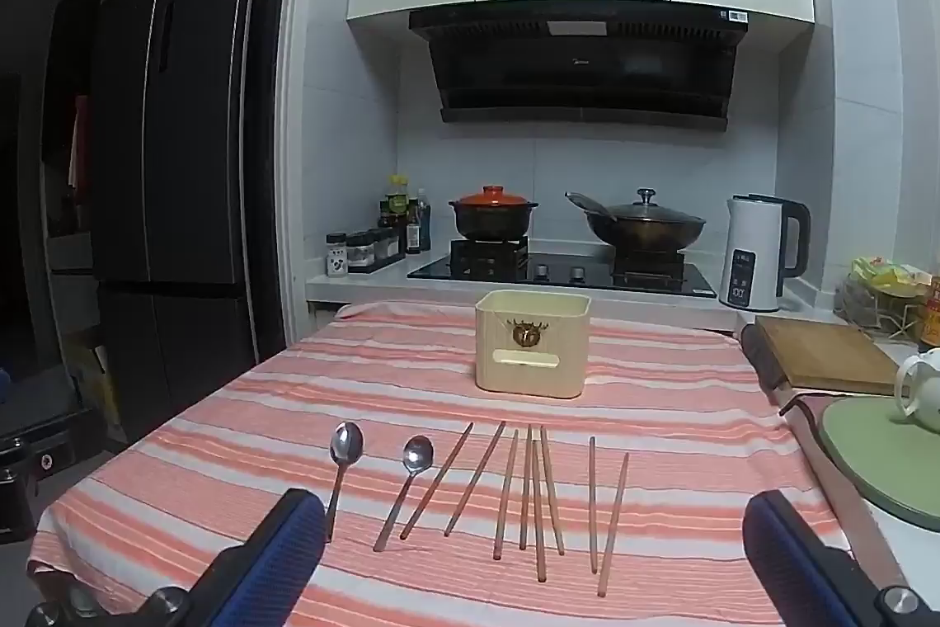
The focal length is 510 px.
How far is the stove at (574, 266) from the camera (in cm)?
138.8
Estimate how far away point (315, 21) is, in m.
1.017
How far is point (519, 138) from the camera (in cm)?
155.1
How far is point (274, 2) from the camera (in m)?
0.902
